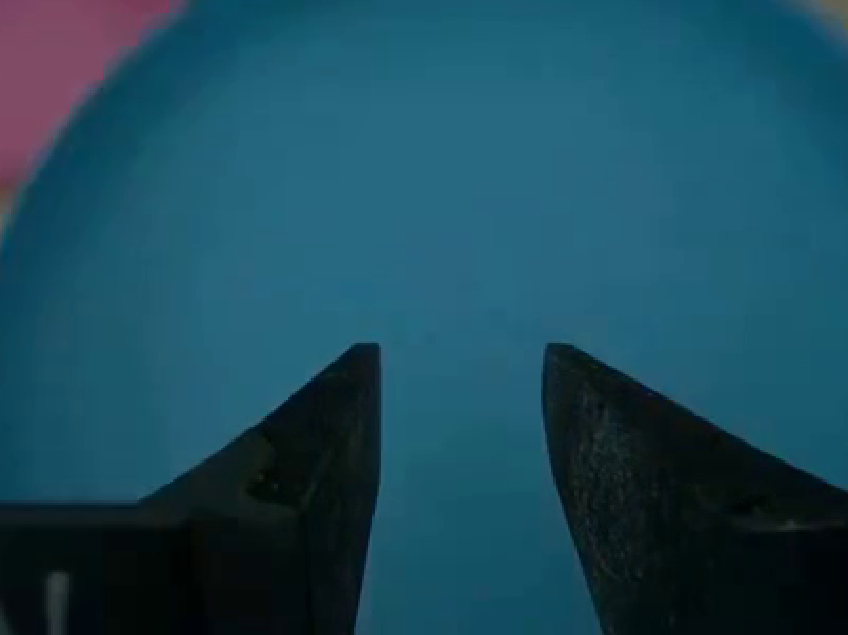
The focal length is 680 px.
camera view, up or down, to get the fingers pointed at the blue plate located at (577, 152)
Answer: up
Approach-axis distance from fingertips to the blue plate located at (577, 152), please. Roughly is fine. Don't use digits.
Answer: eight centimetres
The gripper must shift which way to line up with the blue plate located at (577, 152), left or right?
Answer: right
